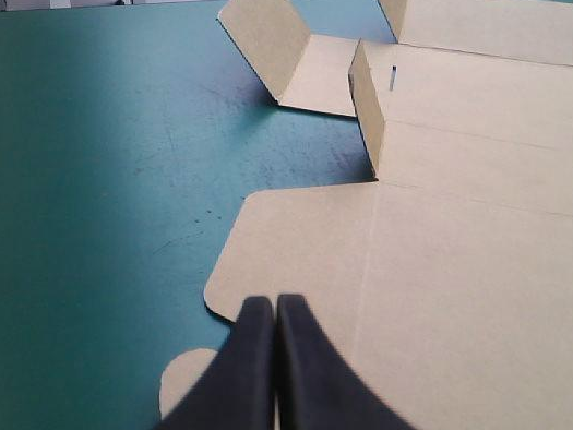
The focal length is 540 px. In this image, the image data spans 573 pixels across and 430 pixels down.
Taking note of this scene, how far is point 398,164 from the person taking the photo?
0.459 metres

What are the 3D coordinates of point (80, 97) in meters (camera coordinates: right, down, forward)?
(-0.199, -0.114, 0.514)

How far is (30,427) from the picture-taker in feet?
0.904

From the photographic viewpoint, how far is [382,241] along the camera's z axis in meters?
0.388

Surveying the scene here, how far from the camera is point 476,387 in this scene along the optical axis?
0.306 metres

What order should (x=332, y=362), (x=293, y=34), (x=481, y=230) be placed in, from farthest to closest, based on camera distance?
(x=293, y=34)
(x=481, y=230)
(x=332, y=362)

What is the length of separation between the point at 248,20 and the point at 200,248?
242 millimetres

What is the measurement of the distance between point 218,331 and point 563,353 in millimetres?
202

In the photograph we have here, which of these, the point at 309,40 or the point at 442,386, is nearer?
the point at 442,386

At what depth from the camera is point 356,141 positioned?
1.586ft

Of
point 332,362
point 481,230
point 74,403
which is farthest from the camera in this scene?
point 481,230

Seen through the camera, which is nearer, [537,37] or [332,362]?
[332,362]

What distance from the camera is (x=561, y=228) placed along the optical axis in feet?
1.342

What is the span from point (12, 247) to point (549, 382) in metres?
0.344

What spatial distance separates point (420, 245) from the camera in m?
0.387

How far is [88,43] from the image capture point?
604mm

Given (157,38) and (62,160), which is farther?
(157,38)

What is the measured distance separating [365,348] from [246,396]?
25.2 cm

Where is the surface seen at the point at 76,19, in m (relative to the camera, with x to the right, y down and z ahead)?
(-0.257, -0.241, 0.652)

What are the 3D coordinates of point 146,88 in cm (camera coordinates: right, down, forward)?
(-14.0, -12.6, 53.3)

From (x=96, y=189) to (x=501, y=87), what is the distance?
41.7cm

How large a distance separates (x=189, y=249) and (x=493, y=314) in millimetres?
202

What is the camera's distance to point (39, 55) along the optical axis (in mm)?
576
